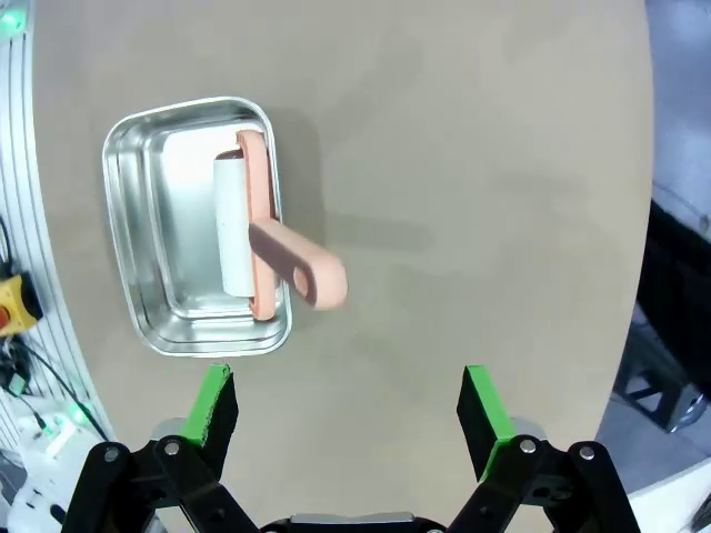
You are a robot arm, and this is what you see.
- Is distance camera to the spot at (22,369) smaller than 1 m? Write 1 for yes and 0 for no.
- 1
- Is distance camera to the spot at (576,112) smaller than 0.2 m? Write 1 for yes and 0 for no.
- 0
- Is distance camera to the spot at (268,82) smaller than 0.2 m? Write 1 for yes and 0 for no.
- 0
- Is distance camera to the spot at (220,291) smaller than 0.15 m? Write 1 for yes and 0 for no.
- 0
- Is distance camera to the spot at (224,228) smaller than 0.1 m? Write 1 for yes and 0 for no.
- 0
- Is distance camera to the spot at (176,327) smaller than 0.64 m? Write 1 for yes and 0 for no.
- 1
